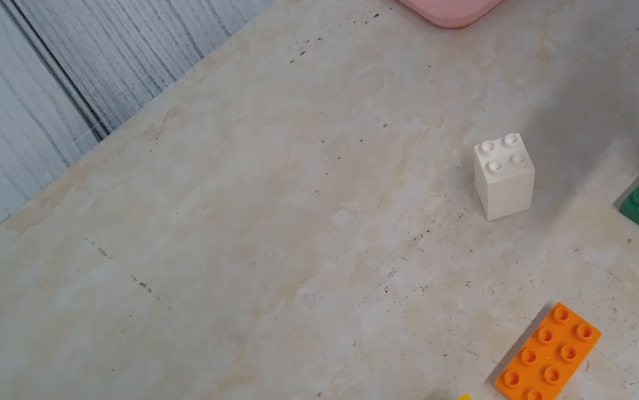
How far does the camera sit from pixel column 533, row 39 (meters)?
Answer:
It's 0.368 m away.
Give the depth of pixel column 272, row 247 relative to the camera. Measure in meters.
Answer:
That's 0.326 m.
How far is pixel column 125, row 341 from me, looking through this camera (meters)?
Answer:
Estimated at 0.320 m.
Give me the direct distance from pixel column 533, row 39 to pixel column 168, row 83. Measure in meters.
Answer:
My estimate is 0.338 m.
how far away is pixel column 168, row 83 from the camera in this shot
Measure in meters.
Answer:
That's 0.483 m.
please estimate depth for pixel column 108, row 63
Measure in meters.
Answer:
I'd estimate 0.451 m.
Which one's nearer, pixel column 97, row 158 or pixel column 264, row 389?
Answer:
Going with pixel column 264, row 389.
